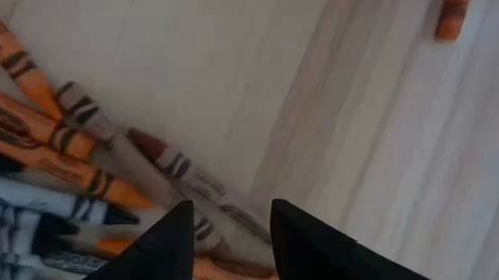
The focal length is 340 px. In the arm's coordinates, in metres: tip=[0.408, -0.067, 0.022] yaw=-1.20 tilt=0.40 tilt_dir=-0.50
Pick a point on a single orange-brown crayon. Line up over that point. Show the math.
Single orange-brown crayon: at (457, 2)
Where the gripper would land: (208, 195)
Offset right in the image ≈ 0.115 m
Offset up in the image ≈ 0.083 m
Image right, in the arm's axes = (cos(yaw), sin(yaw)) = (cos(-1.20), sin(-1.20)) = (0.362, -0.932)
Image up, in the arm's axes = (-sin(yaw), cos(yaw)) = (0.932, 0.362)
Move = offset right · image right + offset up · image up = 0.115 · (0.362, -0.932) + 0.083 · (0.932, 0.362) = (0.119, -0.077) m
Target = tip + move = (0.408, -0.067) + (0.119, -0.077) = (0.527, -0.144) m
Length of the move = √(0.119² + (-0.077)²) = 0.142 m
Lined up to begin with (within 0.02 m)? 0.142 ≥ 0.02, so no
